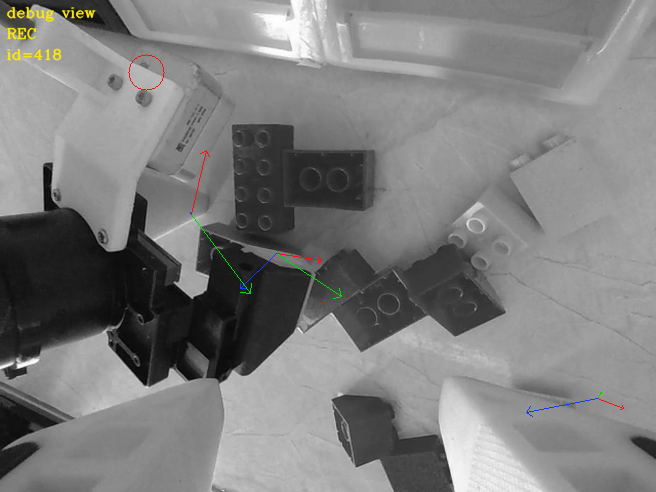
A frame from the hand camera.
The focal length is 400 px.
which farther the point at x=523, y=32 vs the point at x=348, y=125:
The point at x=348, y=125.
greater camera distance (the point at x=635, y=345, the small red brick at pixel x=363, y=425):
The small red brick at pixel x=363, y=425.
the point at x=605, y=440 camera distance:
62 mm.
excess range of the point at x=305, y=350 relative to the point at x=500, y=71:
111 mm.
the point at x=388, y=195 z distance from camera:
231 mm.
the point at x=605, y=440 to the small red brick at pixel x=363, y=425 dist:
203 mm.
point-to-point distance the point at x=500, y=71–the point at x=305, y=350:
201 mm.
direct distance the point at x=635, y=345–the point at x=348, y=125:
190 mm.
